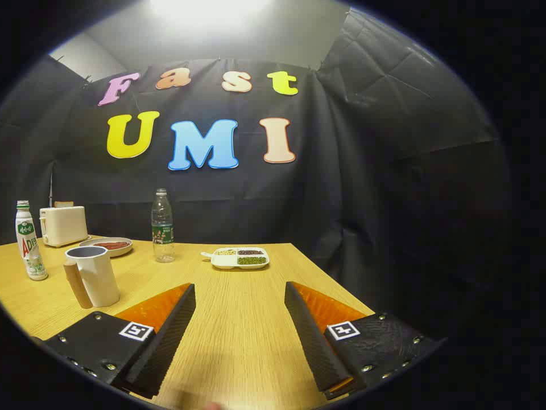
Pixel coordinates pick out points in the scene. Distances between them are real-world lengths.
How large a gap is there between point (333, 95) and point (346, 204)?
70.2cm

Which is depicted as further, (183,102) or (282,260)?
(183,102)

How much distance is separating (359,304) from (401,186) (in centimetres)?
59.9

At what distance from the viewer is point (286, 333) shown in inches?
7.08

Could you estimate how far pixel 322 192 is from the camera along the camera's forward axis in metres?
0.846

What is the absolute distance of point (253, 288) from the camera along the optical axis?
320 millimetres

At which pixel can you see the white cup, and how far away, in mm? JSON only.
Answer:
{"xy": [94, 275], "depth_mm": 151}

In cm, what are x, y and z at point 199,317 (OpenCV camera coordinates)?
(-9.6, 18.2, 20.2)

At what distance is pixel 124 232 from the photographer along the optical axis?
2.149 feet

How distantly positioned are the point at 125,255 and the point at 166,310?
0.526m

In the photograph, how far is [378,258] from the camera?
0.691m

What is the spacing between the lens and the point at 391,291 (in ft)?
1.955

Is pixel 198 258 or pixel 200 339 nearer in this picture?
pixel 200 339

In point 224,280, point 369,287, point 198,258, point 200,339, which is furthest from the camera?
point 369,287

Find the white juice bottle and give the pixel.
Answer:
[29, 242]

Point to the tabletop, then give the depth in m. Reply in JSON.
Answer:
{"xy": [239, 319], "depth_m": 0.212}

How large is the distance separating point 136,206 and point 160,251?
431mm

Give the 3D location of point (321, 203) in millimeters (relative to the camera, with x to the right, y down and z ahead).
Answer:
(224, -9, 848)

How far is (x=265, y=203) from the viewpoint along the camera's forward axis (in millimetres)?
817

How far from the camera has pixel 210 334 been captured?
166 millimetres
